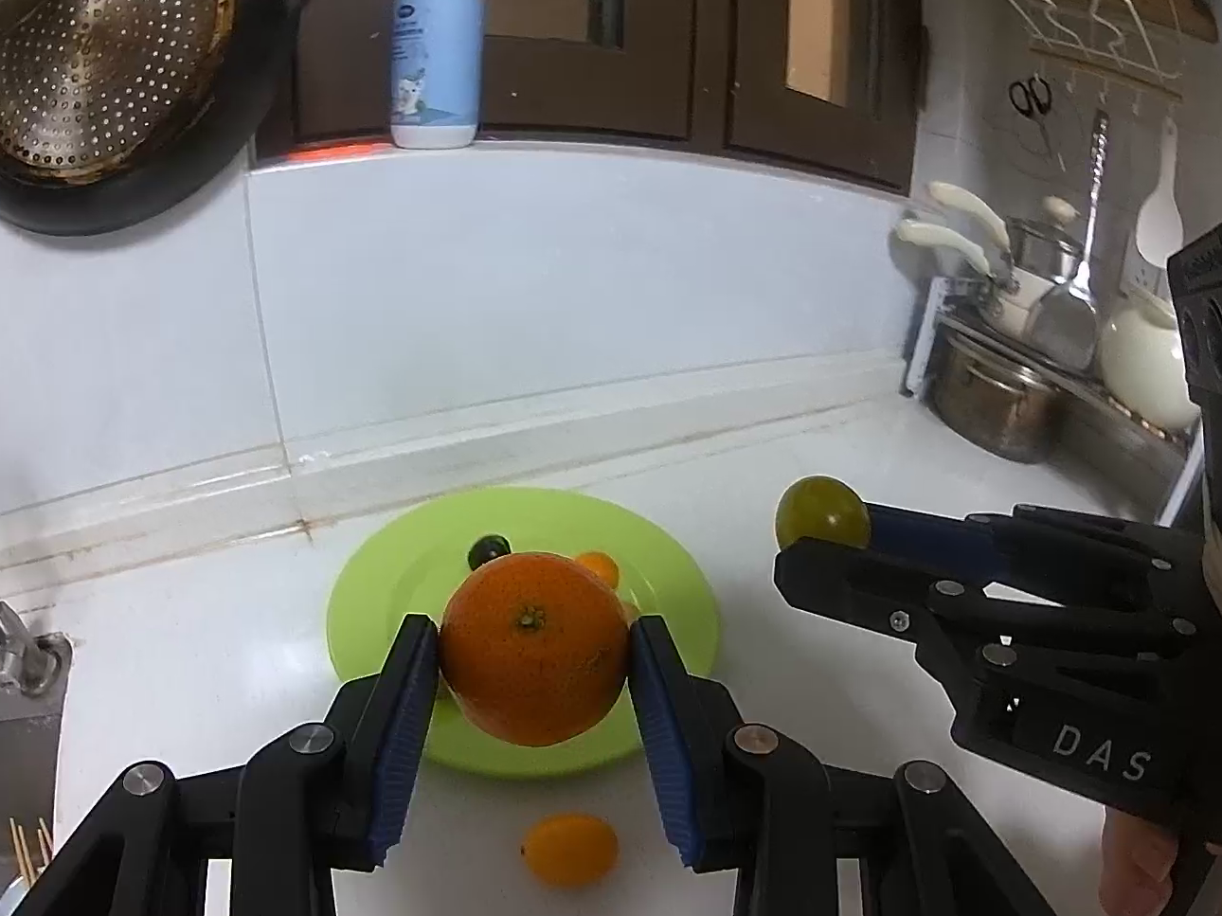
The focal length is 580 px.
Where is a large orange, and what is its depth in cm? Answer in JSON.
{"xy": [535, 661], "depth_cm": 10.4}
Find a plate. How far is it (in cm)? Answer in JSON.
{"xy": [668, 588], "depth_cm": 33.4}
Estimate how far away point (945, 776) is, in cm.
6.1
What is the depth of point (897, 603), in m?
0.107
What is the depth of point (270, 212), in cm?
29.2
